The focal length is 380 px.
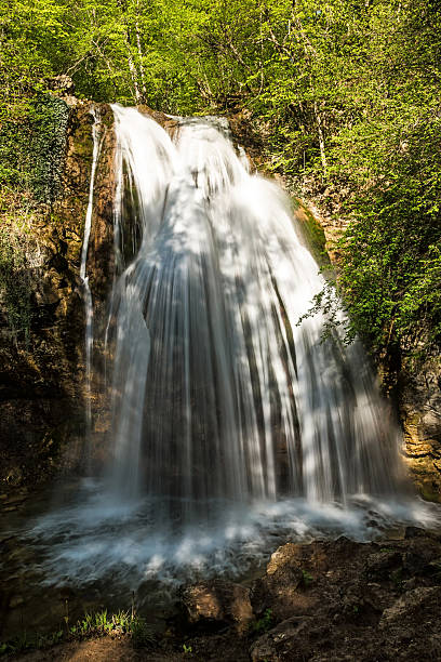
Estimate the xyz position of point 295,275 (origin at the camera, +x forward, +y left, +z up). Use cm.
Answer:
(809, -162, 120)

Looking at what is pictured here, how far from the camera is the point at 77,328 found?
6.95 m

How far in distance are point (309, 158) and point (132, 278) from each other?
8.29m

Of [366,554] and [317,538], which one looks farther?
[317,538]

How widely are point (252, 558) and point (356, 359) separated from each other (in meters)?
4.29

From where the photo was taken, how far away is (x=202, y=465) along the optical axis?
6395mm

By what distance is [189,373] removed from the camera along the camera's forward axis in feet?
21.5

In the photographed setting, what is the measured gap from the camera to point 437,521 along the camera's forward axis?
19.1 ft

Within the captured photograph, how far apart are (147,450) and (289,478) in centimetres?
250

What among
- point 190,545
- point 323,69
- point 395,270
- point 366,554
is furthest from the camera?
point 323,69

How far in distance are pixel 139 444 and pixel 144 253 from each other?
3.78 meters

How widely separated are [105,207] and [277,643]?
7.66 meters

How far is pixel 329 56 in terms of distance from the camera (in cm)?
983

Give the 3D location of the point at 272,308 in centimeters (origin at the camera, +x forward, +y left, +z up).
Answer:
(739, -103, 44)

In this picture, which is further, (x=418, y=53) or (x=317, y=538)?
(x=418, y=53)

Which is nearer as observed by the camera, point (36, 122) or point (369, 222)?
point (369, 222)

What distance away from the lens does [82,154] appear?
27.4ft

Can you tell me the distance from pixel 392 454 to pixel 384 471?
1.16ft

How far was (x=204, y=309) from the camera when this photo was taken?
7.00 meters

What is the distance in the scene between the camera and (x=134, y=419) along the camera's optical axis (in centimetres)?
660

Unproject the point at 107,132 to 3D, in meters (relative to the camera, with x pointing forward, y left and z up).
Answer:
(8.94, 2.69, 4.72)

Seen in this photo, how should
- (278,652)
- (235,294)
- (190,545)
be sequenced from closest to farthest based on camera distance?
(278,652) → (190,545) → (235,294)

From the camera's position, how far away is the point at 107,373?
22.7 ft
